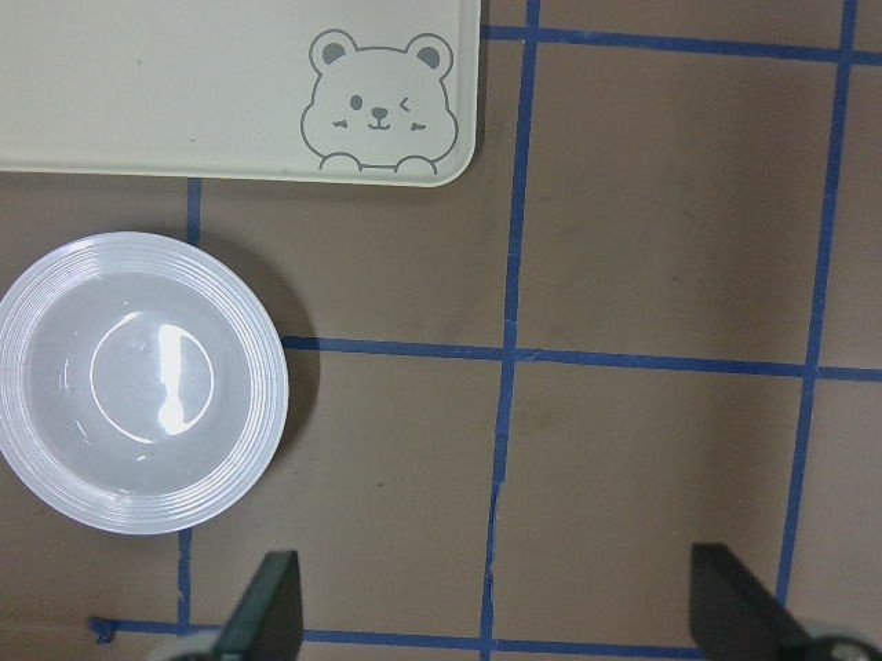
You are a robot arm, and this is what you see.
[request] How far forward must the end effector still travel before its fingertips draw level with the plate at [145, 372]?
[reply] Approximately 32.8 centimetres.
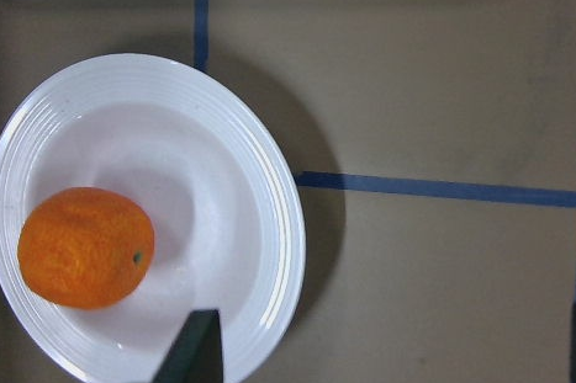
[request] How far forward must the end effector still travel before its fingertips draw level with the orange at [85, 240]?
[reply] Approximately 17.0 centimetres.
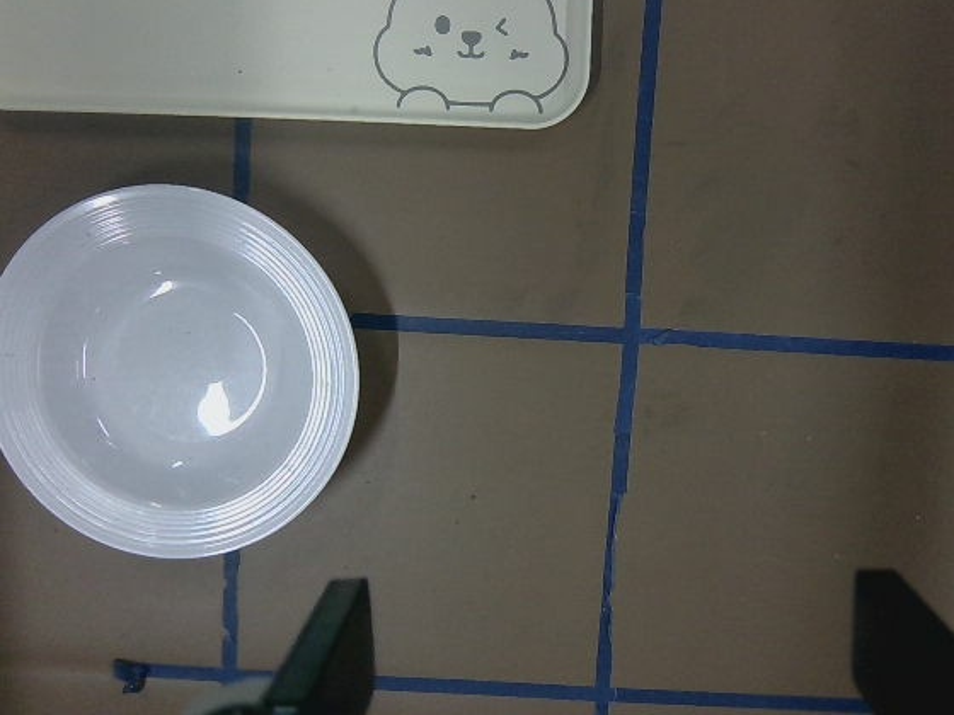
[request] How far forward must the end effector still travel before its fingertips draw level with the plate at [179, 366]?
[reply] Approximately 32.9 centimetres.
